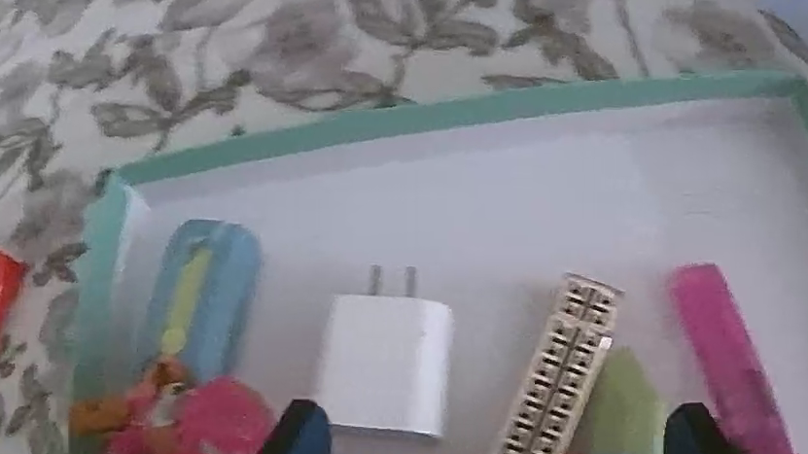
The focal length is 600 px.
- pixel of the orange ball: Not in this picture.
- white charger pixel: (393, 363)
- viewer distance to the pink marker: 17 cm.
- blue case (x, y): (209, 286)
